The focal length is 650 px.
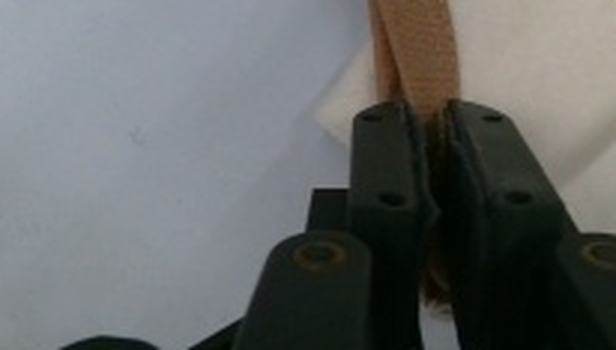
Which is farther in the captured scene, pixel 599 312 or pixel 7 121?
pixel 7 121

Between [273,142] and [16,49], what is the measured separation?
5.8cm

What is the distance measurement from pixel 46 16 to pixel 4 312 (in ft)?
0.20

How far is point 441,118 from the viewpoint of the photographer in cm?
10.5

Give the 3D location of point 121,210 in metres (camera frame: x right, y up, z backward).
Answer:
(-0.036, -0.007, -0.133)

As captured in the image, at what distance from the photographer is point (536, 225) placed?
7.4 cm

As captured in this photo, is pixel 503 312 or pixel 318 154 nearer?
pixel 503 312

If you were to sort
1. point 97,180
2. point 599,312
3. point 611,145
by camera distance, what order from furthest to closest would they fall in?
point 97,180, point 611,145, point 599,312

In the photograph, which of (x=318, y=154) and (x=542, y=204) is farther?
(x=318, y=154)

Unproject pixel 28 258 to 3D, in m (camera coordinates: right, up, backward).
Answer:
(-0.056, -0.017, -0.138)

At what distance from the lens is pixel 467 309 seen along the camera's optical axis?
0.08 metres

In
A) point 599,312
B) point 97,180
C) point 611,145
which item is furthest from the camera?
point 97,180

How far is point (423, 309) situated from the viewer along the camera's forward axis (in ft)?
0.35

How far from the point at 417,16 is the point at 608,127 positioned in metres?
0.04

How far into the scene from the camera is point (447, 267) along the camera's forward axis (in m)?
0.10

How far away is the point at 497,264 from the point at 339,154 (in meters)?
0.05

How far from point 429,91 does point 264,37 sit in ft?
0.11

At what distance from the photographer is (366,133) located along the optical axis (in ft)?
0.31

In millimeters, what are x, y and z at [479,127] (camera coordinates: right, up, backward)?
(25, 7, -93)

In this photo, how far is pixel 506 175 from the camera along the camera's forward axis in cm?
8.1

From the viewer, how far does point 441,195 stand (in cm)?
10.2

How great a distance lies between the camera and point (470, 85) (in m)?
0.11
